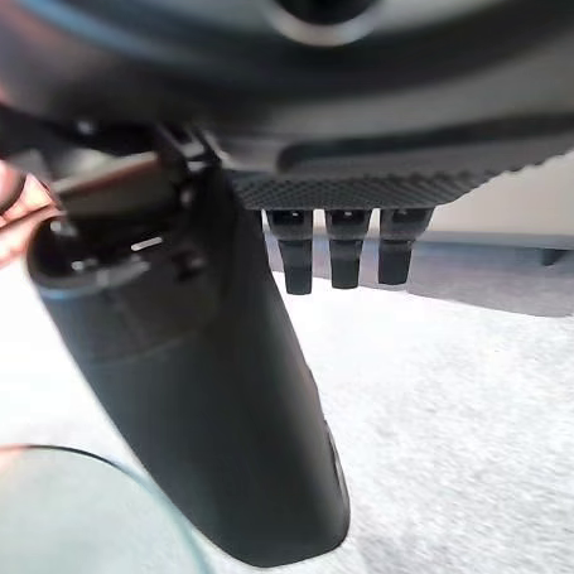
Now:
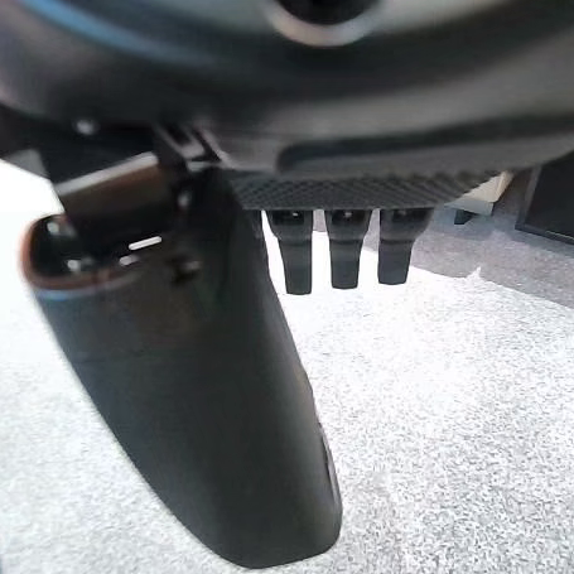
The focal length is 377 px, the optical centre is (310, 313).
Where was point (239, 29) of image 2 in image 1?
on the gripper
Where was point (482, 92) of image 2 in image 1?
on the gripper
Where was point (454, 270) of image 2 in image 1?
[556, 310]
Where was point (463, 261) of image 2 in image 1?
[564, 300]
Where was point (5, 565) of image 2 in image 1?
out of view
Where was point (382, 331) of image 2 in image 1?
[489, 380]
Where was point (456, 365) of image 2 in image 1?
out of view
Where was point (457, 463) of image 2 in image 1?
out of view
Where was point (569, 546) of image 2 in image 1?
out of view
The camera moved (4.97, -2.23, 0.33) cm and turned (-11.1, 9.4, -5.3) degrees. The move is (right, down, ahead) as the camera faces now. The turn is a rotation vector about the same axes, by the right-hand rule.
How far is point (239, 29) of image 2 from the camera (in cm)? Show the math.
Match in image 1: it moves with the camera, so can't triangulate
Depth by eye: about 4.1 cm
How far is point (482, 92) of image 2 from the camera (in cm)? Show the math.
Match in image 1: it moves with the camera, so can't triangulate
Depth by eye: about 4.6 cm
